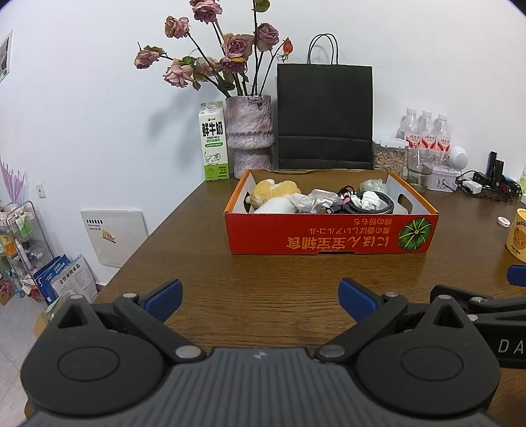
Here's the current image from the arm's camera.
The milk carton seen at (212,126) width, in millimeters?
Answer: 72
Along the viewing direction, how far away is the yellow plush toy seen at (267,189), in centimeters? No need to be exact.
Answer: 44
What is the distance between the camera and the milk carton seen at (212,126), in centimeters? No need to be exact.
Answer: 65
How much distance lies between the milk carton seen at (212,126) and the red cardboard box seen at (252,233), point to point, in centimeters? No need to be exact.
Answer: 43
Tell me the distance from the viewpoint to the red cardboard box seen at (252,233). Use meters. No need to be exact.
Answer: 0.35
